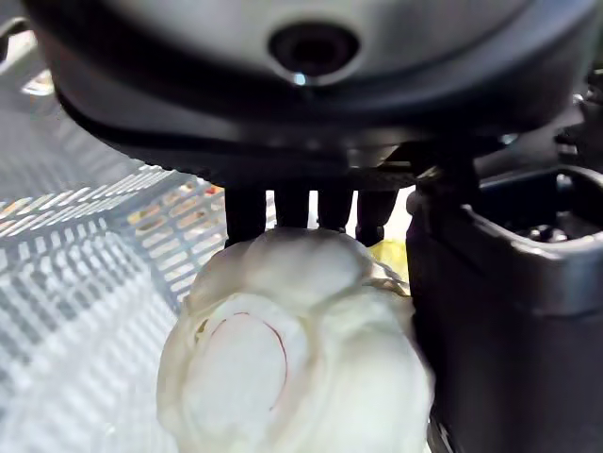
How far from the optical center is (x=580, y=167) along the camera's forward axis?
0.064 m

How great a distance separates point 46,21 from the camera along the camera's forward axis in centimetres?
3.8

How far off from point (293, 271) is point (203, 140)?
0.149ft

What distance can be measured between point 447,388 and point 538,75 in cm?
7.0

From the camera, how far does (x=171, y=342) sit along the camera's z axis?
9.4 centimetres

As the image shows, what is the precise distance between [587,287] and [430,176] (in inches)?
1.34

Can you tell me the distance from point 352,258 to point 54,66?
78 mm

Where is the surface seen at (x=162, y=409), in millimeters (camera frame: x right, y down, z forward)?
(-46, 51, 85)

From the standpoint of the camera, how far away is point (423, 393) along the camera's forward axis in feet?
0.231

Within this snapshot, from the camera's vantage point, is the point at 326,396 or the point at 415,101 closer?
the point at 415,101

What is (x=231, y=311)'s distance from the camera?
0.081 metres

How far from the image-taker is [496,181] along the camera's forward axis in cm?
5.6

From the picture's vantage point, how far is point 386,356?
2.72 inches

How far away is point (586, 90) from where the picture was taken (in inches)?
3.15

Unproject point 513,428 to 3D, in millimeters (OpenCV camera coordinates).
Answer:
(39, 37, 55)

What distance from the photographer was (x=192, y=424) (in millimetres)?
77

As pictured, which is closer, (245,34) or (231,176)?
(245,34)

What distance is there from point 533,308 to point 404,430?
4.2 centimetres

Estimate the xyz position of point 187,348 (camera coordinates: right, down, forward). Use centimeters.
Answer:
(-3.9, 3.3, 8.6)

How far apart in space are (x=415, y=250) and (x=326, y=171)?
32mm
